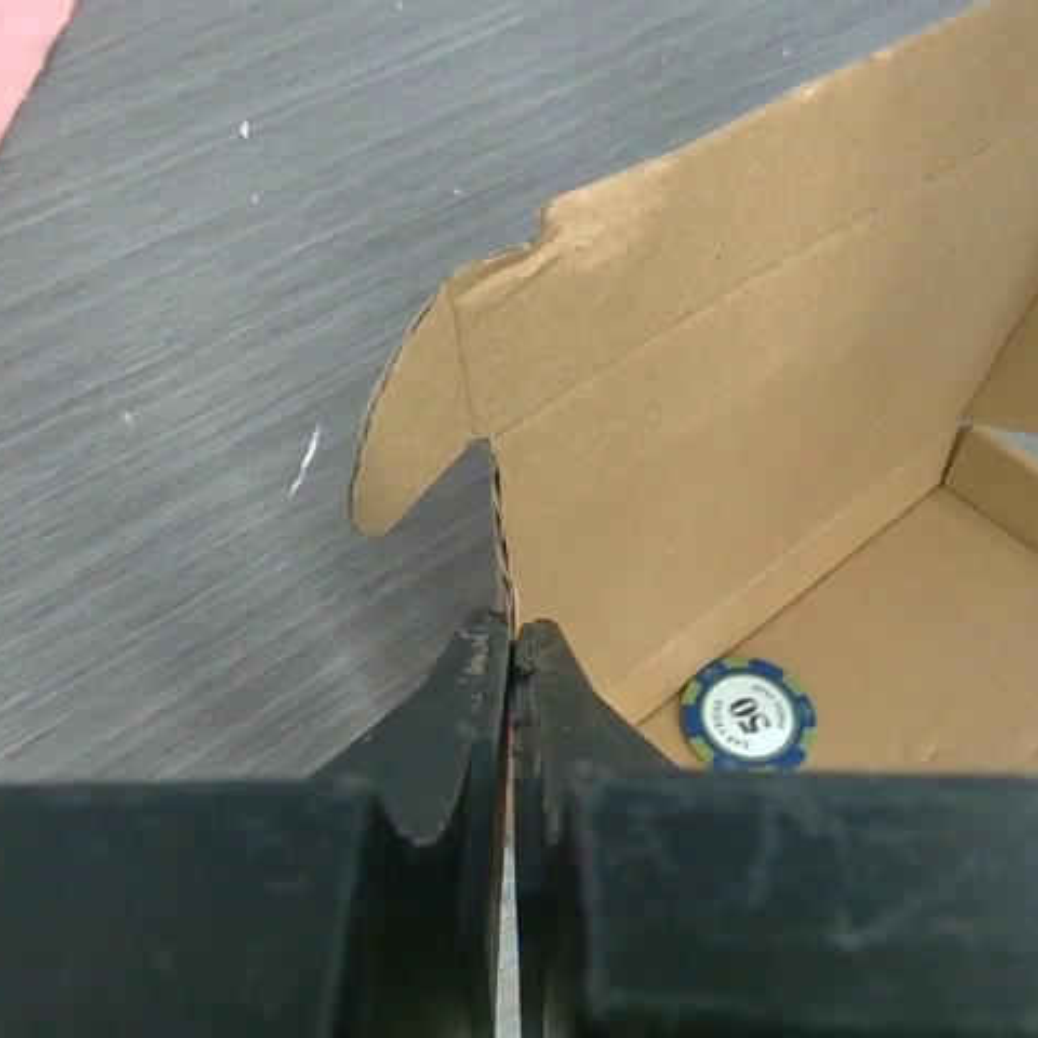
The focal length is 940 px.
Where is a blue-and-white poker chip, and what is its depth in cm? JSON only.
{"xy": [749, 712], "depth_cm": 28.0}
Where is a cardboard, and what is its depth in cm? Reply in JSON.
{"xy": [857, 282], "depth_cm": 18.0}
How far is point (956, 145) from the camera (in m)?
0.171
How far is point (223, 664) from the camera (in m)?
0.274
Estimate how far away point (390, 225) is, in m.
0.323
